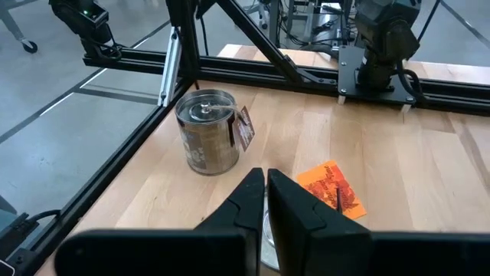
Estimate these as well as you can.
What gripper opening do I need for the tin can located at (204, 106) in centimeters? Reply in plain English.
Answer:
The physical width of the tin can located at (204, 106) comes out to 6.3 cm.
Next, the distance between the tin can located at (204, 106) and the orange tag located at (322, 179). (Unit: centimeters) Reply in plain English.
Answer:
The distance from the tin can located at (204, 106) to the orange tag located at (322, 179) is 16.9 cm.
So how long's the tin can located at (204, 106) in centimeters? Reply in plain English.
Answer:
The estimated length of the tin can located at (204, 106) is 11.3 cm.
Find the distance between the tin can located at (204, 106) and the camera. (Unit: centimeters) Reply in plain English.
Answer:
In camera coordinates, the tin can located at (204, 106) has a depth of 30.6 cm.
